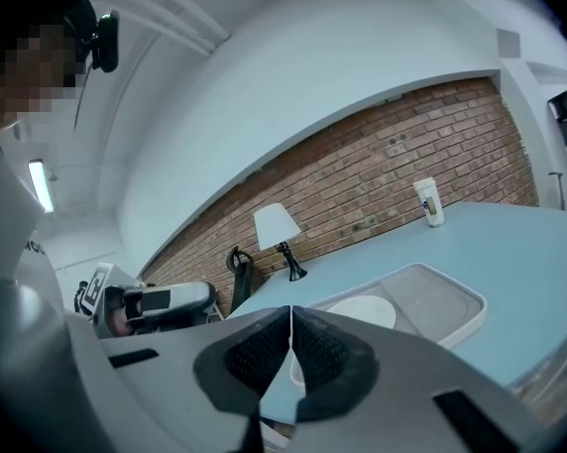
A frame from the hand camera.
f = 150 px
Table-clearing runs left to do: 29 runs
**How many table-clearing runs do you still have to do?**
I still have 29 runs left to do.

**What's the distance between the surface at 239,157 and the brick wall @ 374,184? Round it. Spell it out.**
eighty-two centimetres

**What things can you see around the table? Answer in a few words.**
Lamp, plate, tray, white container, brick wall

**In this picture, how far from the camera is the brick wall @ 374,184? Round it. Spell it out.**
seventy-three centimetres

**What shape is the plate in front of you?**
The plate is round.

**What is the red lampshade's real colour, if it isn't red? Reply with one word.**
White

